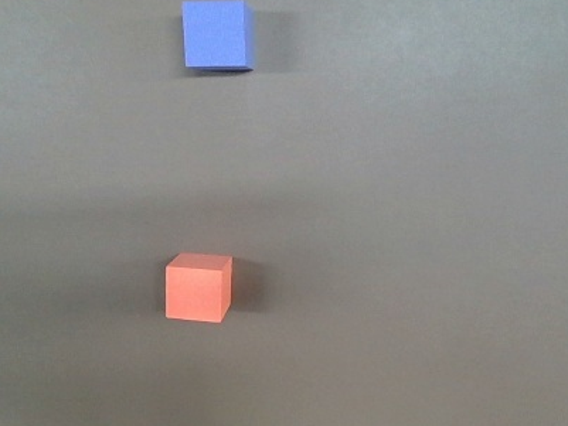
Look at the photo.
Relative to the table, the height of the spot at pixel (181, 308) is 2.4 in.
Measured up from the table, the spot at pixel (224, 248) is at 0.0 in.
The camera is 24.4 in above the table.
